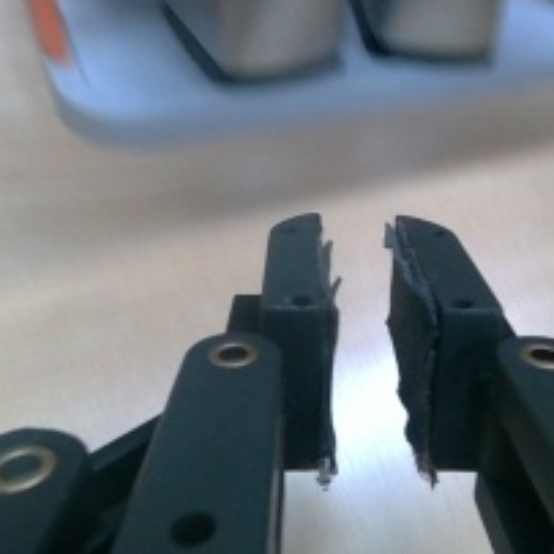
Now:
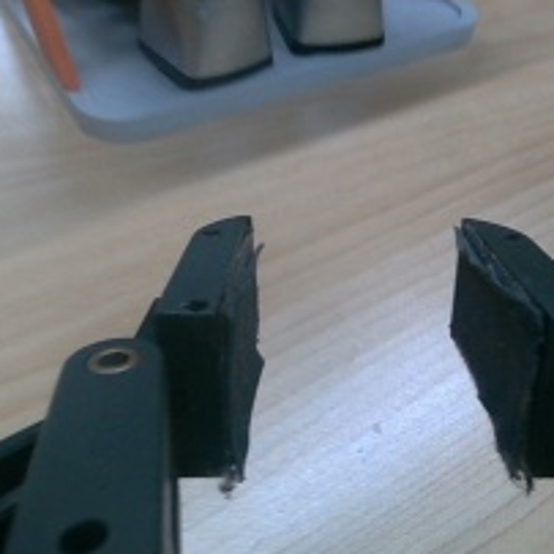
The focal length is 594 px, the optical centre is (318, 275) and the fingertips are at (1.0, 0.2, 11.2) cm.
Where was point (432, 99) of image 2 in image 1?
[541, 147]
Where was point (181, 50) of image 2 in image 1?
[218, 26]
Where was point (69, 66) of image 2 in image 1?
[56, 22]
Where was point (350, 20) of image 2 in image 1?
[453, 20]
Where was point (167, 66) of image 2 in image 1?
[196, 47]
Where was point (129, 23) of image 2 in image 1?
out of view
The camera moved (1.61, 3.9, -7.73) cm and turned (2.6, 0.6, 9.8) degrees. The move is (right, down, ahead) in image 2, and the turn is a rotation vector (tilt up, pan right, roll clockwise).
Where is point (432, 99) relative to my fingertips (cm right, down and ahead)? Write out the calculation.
In image 1: (541, 147)
Lens distortion: small
Corrected for the turn = (541, 147) rotated by (-2.6, -0.6, -9.8) degrees = (509, 140)
Shift in x = 509 - 432 = 77 px
Pixels from centre = 509 - 318 = 191 px
Depth = (focal length * move right - pixels from centre * move ahead) / shift = (594 * 1.61 - 191 * (-7.73)) / 77 = (956.34 - (-1476.43)) / 77 = 2432.77 / 77 = 31.6 cm
Right of the camera = (x - centre x) * depth / focal length = (432 - 318) * 31.6 / 594 = 6.1 cm
Down from the camera = (y - centre y) * depth / focal length = (99 - 275) * 31.6 / 594 = -9.4 cm
Offset = (right, down, depth) - fingertips = (6.1, -9.4, 31.6) - (1.0, 0.2, 11.2) = (5.1, -9.6, 20.4) cm
Between the fingers? no
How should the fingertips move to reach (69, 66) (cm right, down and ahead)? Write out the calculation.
In image 1: (56, 22)
Lens distortion: small
Corrected for the turn = (56, 22) rotated by (-2.6, -0.6, -9.8) degrees = (16, 100)
Shift in x = 16 - 69 = -53 px
Pixels from centre = 16 - 318 = -302 px
Depth = (focal length * move right - pixels from centre * move ahead) / shift = (594 * 1.61 - (-302) * (-7.73)) / (-53) = (956.34 - 2334.46) / (-53) = -1378.12 / (-53) = 26.0 cm
Right of the camera = (x - centre x) * depth / focal length = (69 - 318) * 26.0 / 594 = -10.9 cm
Down from the camera = (y - centre y) * depth / focal length = (66 - 275) * 26.0 / 594 = -9.1 cm
Offset = (right, down, depth) - fingertips = (-10.9, -9.1, 26.0) - (1.0, 0.2, 11.2) = (-11.9, -9.3, 14.8) cm
Between the fingers? no
